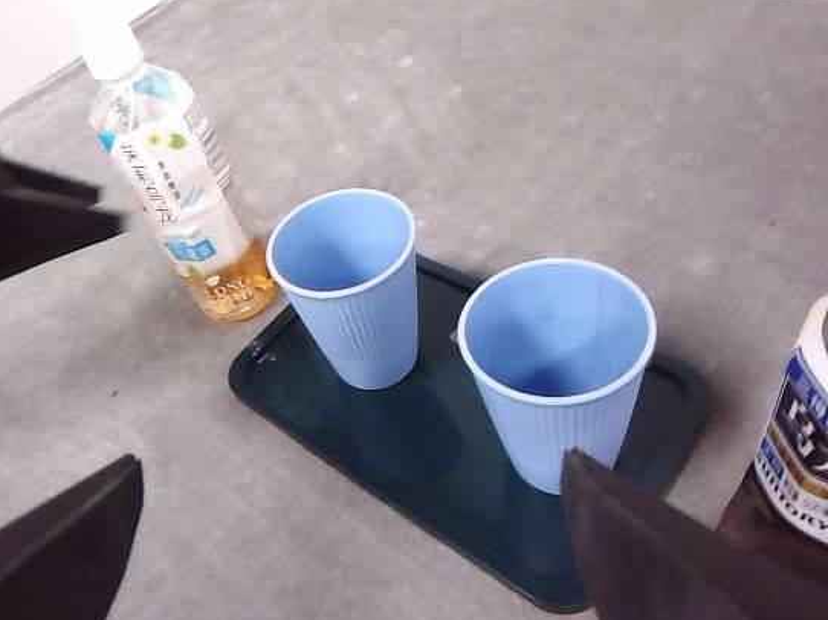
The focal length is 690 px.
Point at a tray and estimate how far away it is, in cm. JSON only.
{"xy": [419, 442], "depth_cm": 40.8}
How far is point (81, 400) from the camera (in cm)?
49.9
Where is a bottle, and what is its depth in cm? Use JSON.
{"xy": [153, 129], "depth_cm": 38.5}
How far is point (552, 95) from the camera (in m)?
0.60
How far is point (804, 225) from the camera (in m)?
0.45
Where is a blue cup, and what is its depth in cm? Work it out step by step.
Location: (341, 251)
Endpoints: (339, 190), (344, 381)
Apparent span = √((344 - 339)² + (381 - 190)²) = 191 px
Actual span ≈ 12.0 cm
Depth = focal length × actual span / apparent span = 690 × 12.0 / 191 = 43.4 cm
